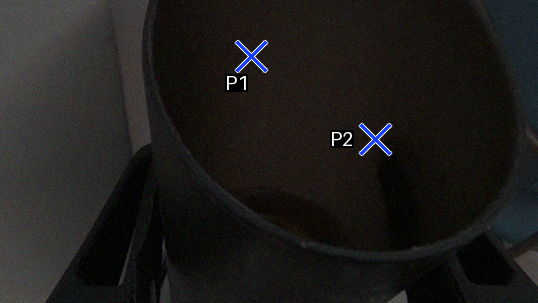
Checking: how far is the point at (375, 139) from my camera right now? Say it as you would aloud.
one hundred twenty-two millimetres
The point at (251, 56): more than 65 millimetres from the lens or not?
yes
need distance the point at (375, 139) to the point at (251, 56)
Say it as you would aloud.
forty millimetres
